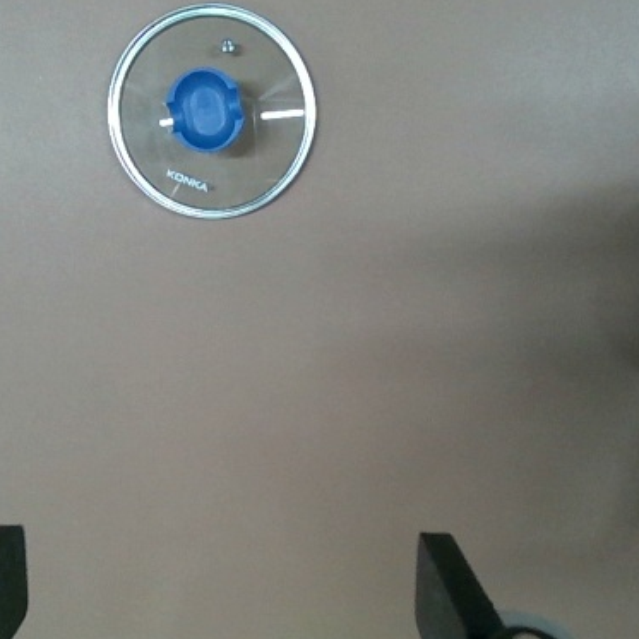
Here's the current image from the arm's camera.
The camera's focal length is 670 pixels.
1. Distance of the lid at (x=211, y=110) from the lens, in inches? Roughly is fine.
It's about 20 in away.
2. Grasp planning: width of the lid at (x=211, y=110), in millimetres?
172 mm
